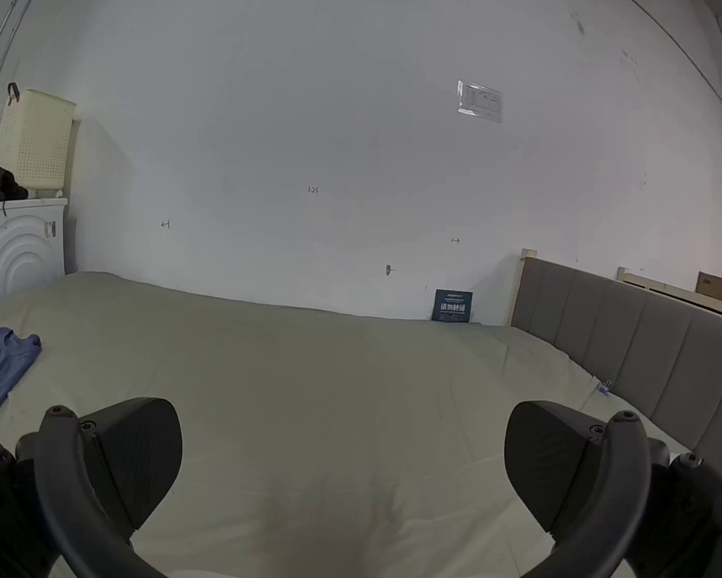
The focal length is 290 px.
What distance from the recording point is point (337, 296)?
3.894 ft

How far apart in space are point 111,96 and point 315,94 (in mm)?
1080

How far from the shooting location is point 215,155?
1012 mm

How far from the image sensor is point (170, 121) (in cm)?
94.9

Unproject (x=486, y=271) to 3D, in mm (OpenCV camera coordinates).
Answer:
(557, -70, 1217)

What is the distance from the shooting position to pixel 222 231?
1089 mm

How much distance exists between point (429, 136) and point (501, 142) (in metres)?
0.34

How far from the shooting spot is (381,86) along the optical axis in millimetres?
997

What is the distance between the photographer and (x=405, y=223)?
44.97 inches

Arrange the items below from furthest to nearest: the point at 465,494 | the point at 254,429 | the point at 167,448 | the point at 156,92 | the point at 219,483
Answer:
the point at 156,92 > the point at 254,429 > the point at 465,494 > the point at 219,483 > the point at 167,448

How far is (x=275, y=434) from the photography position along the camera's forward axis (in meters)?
0.45

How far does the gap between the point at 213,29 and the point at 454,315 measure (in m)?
1.73

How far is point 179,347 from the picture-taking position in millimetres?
646

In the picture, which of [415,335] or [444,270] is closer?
[415,335]

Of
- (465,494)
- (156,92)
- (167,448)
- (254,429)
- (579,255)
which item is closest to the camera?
(167,448)

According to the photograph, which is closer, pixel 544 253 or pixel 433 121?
pixel 433 121

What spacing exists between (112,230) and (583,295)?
193.2 centimetres

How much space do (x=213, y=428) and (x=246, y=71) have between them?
1275 millimetres

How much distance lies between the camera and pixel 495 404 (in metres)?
0.60

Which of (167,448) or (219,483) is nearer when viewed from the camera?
(167,448)

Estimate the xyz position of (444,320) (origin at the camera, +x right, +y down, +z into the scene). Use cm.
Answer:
(36.5, 14.0, 125.1)

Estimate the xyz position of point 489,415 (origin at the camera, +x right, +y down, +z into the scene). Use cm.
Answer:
(27.5, 27.4, 55.4)

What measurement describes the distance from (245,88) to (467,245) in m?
1.16
